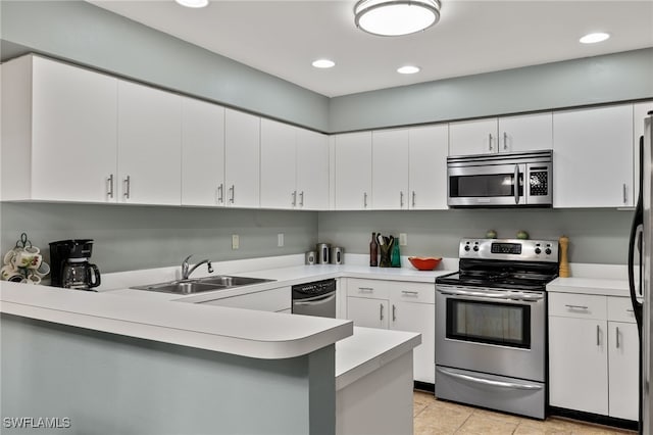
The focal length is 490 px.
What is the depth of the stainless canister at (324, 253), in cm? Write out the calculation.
Endpoints: (323, 242), (323, 264)
Actual size ≈ 20.4 cm
Apparent size = 264 − 242 = 22 px
Distance from the camera = focal length × actual size / apparent size = 490 × 20.4 / 22 = 454.4 cm
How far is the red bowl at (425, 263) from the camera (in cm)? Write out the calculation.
Endpoints: (407, 259), (441, 260)
Actual size ≈ 28.6 cm
Apparent size = √((441 − 407)² + (260 − 259)²) = 34 px
Distance from the camera = focal length × actual size / apparent size = 490 × 28.6 / 34 = 412.2 cm
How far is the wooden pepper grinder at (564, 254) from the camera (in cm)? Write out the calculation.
Endpoints: (563, 235), (564, 277)
Actual size ≈ 31.0 cm
Apparent size = √((564 − 563)² + (277 − 235)²) = 42 px
Distance from the camera = focal length × actual size / apparent size = 490 × 31.0 / 42 = 361.7 cm
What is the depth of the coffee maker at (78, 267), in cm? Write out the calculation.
Endpoints: (50, 272), (100, 272)
Actual size ≈ 26.5 cm
Apparent size = 100 − 50 = 50 px
Distance from the camera = focal length × actual size / apparent size = 490 × 26.5 / 50 = 259.7 cm
